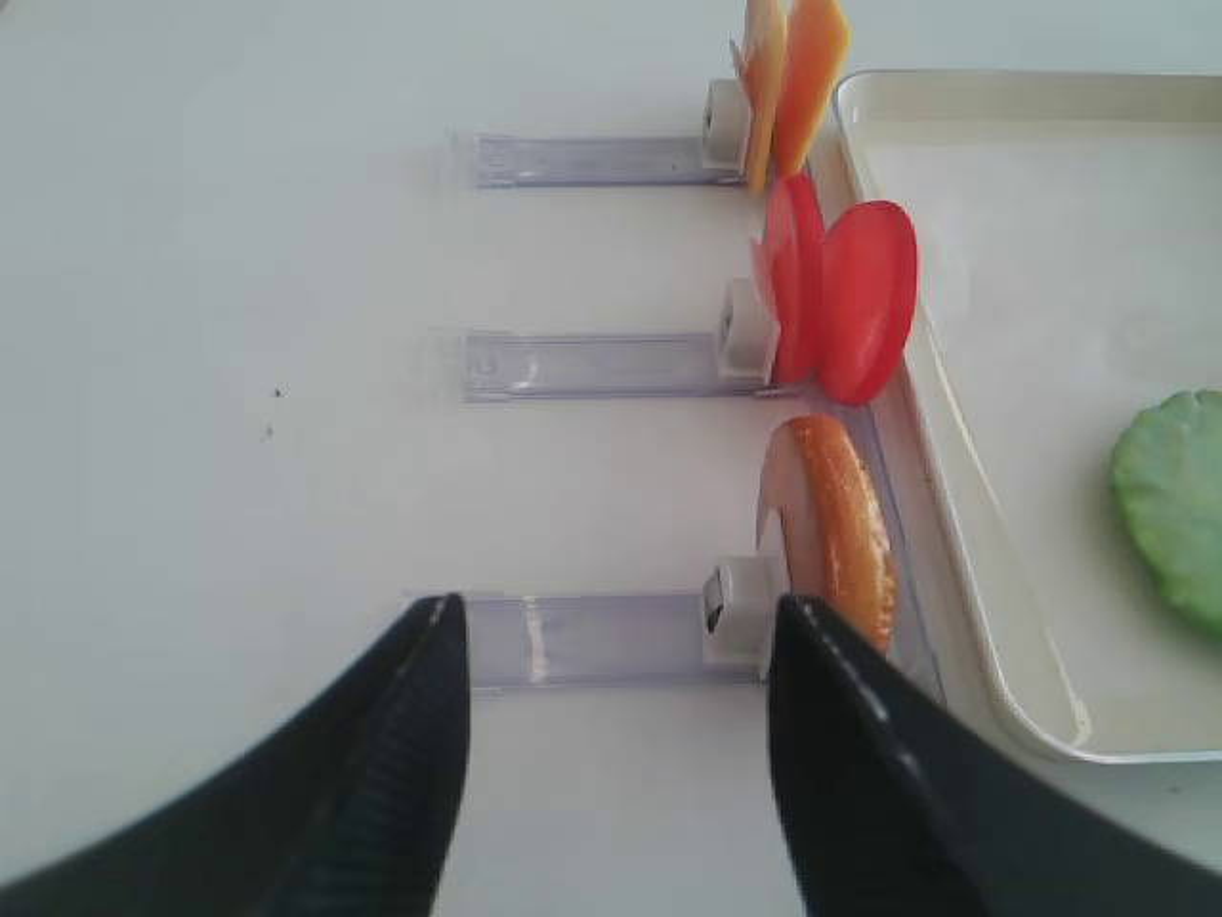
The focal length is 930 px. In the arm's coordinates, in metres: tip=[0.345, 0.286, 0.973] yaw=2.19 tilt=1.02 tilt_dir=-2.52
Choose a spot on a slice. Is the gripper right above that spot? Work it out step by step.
Slice: at (1169, 457)
Going straight down, the gripper lands at: (620, 911)
Offset right in the image ~ 0.210 m
Offset up in the image ~ 0.149 m
Image right, in the arm's axes = (cos(yaw), sin(yaw)) = (cos(2.19), sin(2.19)) = (-0.580, 0.814)
Image up, in the arm's axes = (-sin(yaw), cos(yaw)) = (-0.814, -0.580)
Move = offset right * image right + offset up * image up = 0.210 * (-0.580, 0.814) + 0.149 * (-0.814, -0.580) = (-0.243, 0.085) m
Target = tip + move = (0.345, 0.286) + (-0.243, 0.085) = (0.102, 0.371) m
Length of the move = sqrt((-0.243)**2 + 0.085**2) = 0.257 m
Lined up (within 0.02 m)? 0.257 >= 0.02, so no
